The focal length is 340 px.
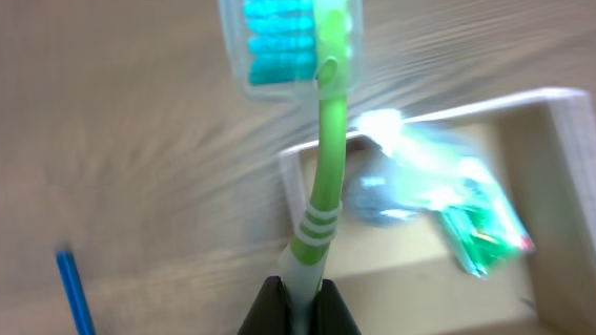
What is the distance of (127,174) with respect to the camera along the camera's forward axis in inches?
13.40

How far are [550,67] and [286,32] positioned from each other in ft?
1.154

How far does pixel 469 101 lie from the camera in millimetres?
320

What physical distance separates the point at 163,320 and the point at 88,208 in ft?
0.438

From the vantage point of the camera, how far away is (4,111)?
35.6 centimetres

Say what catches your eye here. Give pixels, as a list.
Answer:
- blue cable (74, 298)
- green toothbrush (325, 161)
- bottle (372, 193)

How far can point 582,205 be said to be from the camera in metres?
0.212

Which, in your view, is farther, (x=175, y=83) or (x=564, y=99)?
(x=175, y=83)

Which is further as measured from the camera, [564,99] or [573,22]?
[573,22]

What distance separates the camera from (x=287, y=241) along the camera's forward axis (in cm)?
32.3

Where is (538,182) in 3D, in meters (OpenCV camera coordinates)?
(0.183, 0.011, 0.253)

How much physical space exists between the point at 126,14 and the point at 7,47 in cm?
13.2

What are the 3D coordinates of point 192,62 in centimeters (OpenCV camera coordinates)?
(-10.5, -10.5, 34.4)

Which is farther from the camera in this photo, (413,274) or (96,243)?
(96,243)

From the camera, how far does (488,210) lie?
28.1 cm

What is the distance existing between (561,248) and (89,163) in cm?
42.0

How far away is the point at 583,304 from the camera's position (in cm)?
23.3

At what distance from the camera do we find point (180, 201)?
334mm
